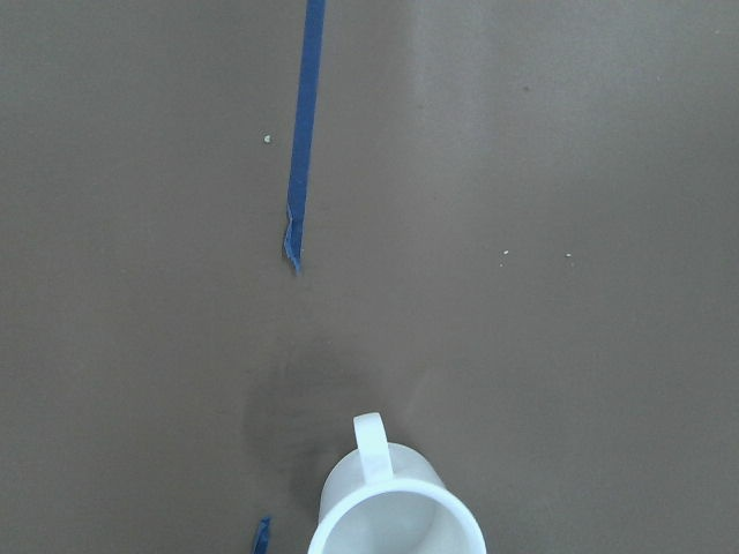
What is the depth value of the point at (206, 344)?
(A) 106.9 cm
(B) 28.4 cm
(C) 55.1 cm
(B)

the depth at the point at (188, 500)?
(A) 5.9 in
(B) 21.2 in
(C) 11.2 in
(C)

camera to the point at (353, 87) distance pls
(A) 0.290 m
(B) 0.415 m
(A)

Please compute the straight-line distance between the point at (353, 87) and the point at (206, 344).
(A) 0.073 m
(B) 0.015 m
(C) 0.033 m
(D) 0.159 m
(D)

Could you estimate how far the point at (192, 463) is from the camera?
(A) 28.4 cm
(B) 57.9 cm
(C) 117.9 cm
(A)

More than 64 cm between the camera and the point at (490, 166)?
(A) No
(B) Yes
(A)

